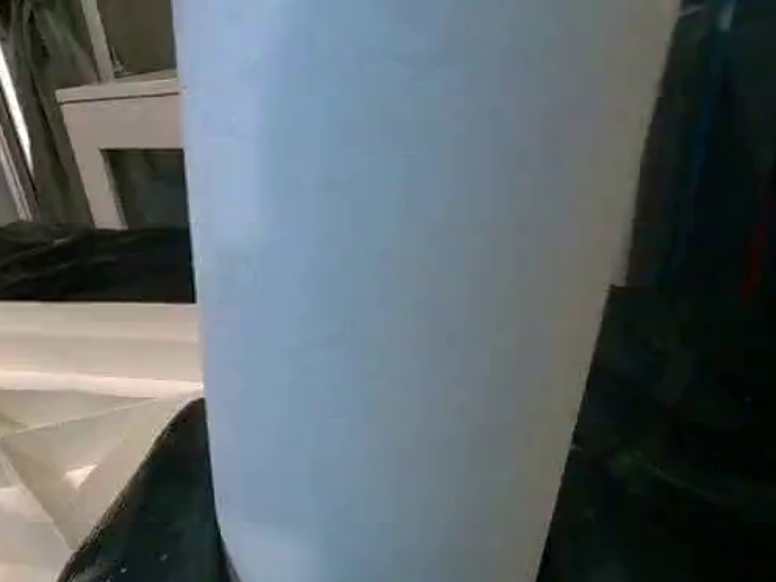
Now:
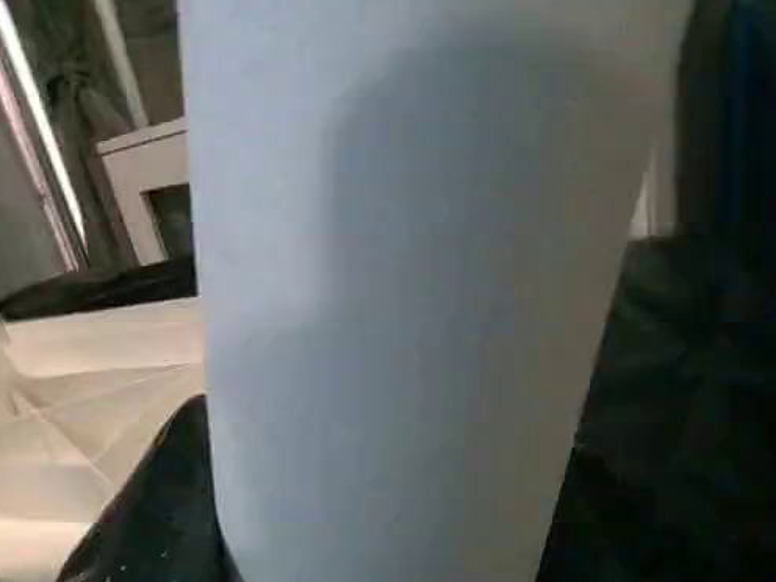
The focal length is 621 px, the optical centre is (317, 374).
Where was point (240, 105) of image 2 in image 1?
out of view
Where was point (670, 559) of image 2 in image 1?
on the gripper
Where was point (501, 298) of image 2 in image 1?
out of view
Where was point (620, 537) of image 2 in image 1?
on the gripper
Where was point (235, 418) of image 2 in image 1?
on the gripper
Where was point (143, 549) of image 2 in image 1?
on the gripper
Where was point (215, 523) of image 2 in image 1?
on the gripper
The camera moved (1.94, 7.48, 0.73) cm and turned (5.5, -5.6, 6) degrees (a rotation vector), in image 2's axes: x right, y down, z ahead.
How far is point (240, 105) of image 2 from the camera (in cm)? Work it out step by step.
In image 1: out of view, so can't triangulate
Depth by eye ≈ 4.8 cm
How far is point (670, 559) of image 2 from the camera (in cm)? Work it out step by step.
In image 1: it moves with the camera, so can't triangulate
Depth by eye ≈ 6.1 cm
